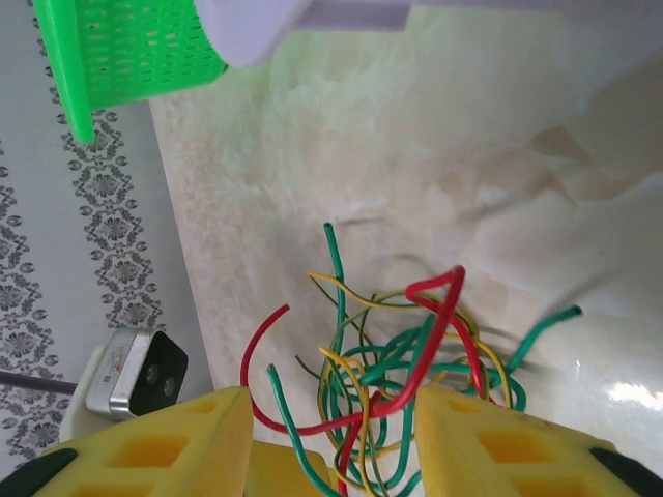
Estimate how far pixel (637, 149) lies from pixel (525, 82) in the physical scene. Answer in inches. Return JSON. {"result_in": 1.3}
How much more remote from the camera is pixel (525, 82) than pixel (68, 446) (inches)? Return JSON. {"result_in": 1.6}
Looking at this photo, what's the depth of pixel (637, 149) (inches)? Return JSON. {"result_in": 3.5}
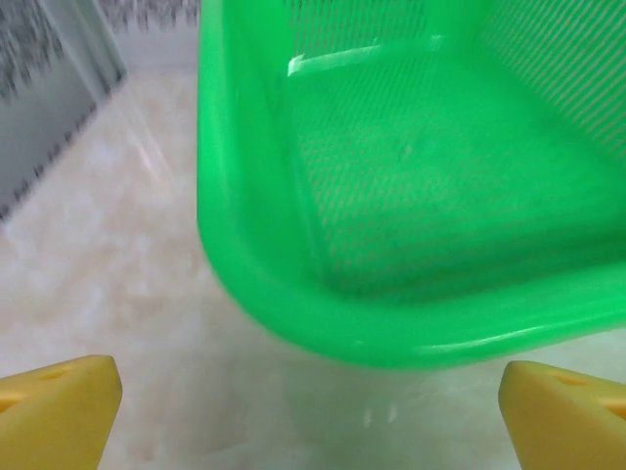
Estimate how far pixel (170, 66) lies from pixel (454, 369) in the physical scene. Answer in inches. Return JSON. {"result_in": 18.2}
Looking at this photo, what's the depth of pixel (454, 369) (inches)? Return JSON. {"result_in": 7.2}
